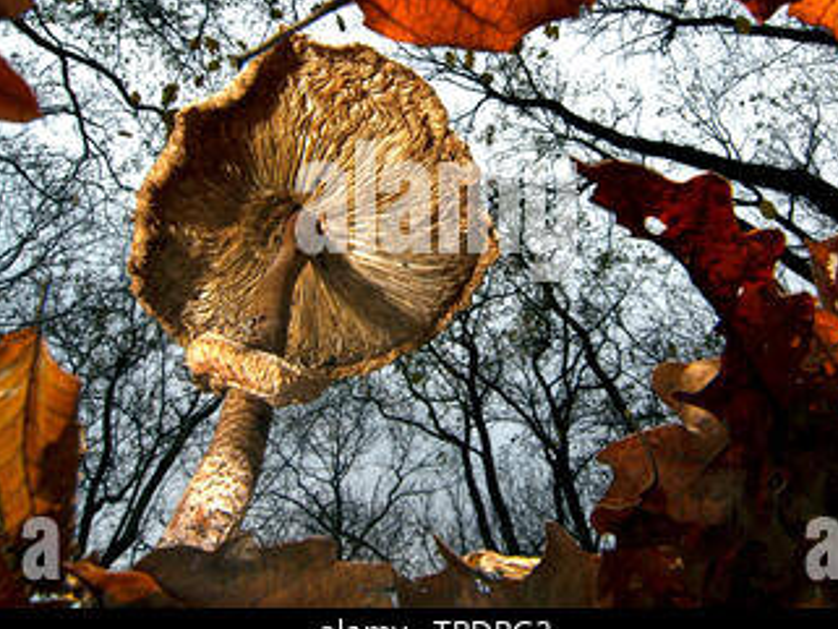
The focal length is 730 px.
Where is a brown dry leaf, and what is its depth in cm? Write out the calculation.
Pixel: (270, 575)
Endpoints: (137, 570), (395, 580)
Size in the image = √((395 - 137)² + (580 - 570)²) = 258 px
Real size ≈ 7.7 cm
Depth = focal length × real size / size in the image = 730 × 7.7 / 258 = 21.8 cm
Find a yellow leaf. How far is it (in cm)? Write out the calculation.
Pixel: (30, 429)
Endpoints: (16, 332), (63, 538)
Size in the image = √((63 - 16)² + (538 - 332)²) = 211 px
Real size ≈ 6.3 cm
Depth = focal length × real size / size in the image = 730 × 6.3 / 211 = 21.8 cm
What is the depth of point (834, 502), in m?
0.22
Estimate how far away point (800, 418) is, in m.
0.23
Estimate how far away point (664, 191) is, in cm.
23.3
